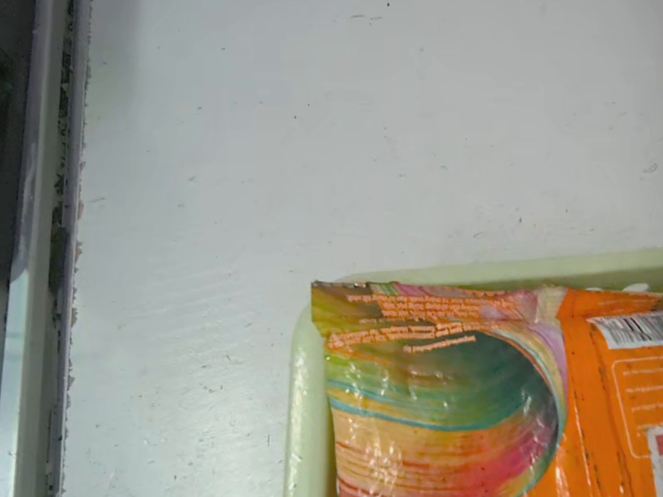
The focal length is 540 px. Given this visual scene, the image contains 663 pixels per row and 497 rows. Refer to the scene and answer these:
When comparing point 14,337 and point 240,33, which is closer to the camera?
point 14,337

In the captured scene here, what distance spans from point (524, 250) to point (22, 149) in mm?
248

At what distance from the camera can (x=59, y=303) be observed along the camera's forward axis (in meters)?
0.273

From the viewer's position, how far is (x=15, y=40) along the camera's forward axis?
0.333 meters

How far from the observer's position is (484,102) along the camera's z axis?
0.274 m

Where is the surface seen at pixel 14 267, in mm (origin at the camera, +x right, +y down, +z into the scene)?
(-140, 10, 279)

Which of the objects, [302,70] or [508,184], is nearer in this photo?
[508,184]

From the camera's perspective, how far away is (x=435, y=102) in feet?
0.914

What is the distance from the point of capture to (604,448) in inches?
5.28

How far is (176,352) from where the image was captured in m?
0.244

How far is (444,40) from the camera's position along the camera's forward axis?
29.5cm

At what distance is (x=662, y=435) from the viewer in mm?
132

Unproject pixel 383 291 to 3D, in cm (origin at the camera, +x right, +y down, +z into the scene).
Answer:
(1.7, 1.3, 16.3)

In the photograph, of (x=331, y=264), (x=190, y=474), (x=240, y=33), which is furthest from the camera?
(x=240, y=33)

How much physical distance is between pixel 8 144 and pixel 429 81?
8.17 inches

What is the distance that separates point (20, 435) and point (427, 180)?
0.200m

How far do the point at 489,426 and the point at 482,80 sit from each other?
0.191 meters
